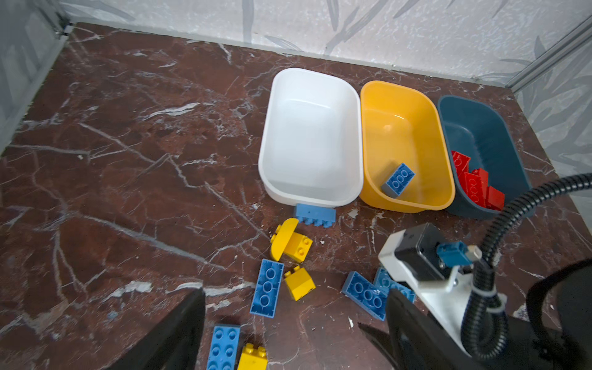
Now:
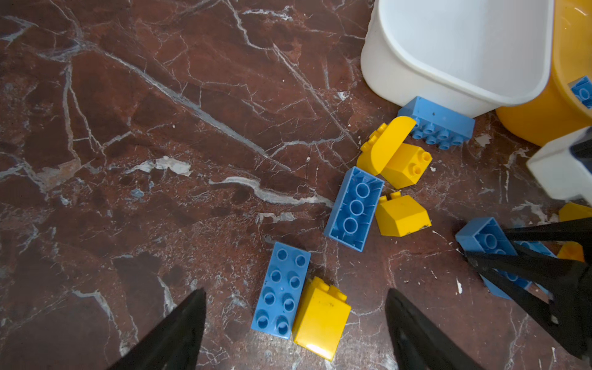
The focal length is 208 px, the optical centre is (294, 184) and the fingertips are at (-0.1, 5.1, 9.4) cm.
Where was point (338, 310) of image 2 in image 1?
[259, 365]
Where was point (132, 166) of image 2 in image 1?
[107, 295]
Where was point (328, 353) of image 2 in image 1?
out of view
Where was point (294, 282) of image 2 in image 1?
[229, 352]
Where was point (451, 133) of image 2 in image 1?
[323, 221]
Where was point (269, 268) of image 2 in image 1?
[211, 347]
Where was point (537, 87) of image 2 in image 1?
[356, 192]
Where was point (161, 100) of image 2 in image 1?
[127, 240]
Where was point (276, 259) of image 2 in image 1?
[215, 339]
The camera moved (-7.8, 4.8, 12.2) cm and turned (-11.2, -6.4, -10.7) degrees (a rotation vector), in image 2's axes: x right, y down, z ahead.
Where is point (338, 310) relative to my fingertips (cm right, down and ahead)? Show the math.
Same point in image 1: (259, 365)
Lens distortion: small
With the camera's turn undone = (259, 365) rotated by (11.2, 6.4, 10.7) degrees = (261, 295)
Shift in x = 261 - 338 = -77 px
Pixels from centre = 261 - 294 = -33 px
Depth = (focal length * move right - pixels from centre * move ahead) / shift = (208 * (-7.8) - (-33) * 12.2) / (-77) = (-1622.4 - (-402.6)) / (-77) = -1219.8 / (-77) = 15.8 cm
Right of the camera ≈ 3.3 cm
Down from the camera ≈ 9.0 cm
From the fingertips = (right, down, depth) - fingertips = (3.3, 9.0, 15.8) - (-0.1, 5.1, 9.4) = (3.4, 3.9, 6.4) cm
Between the fingers? no
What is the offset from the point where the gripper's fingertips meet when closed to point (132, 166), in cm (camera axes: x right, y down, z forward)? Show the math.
Same point in image 1: (107, 295)
Lens distortion: small, but non-square pixels can throw off triangulation
Depth ≈ 18.7 cm
Right of the camera = (x - centre x) * depth / focal length = (132 - 294) * 18.7 / 208 = -14.6 cm
Down from the camera = (y - centre y) * depth / focal length = (166 - 184) * 18.7 / 208 = -1.6 cm
From the fingertips = (right, down, depth) - fingertips = (-14.6, -1.6, 18.7) - (-0.1, 5.1, 9.4) = (-14.5, -6.7, 9.3) cm
Between the fingers? no
